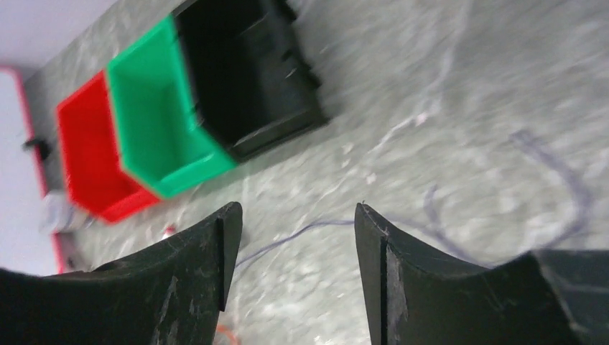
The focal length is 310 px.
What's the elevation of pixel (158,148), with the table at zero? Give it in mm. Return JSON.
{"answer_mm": 35}

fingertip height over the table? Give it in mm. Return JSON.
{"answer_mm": 179}

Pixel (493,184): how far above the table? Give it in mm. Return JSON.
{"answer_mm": 0}

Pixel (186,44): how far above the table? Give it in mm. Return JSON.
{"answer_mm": 75}

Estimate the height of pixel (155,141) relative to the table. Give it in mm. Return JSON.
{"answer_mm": 36}

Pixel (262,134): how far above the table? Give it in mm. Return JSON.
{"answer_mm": 43}

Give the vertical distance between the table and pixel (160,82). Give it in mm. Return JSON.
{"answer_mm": 18}

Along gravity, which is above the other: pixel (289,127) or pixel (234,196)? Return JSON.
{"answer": "pixel (289,127)"}

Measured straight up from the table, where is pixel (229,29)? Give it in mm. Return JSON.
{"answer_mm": 19}

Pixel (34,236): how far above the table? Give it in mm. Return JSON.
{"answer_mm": 46}

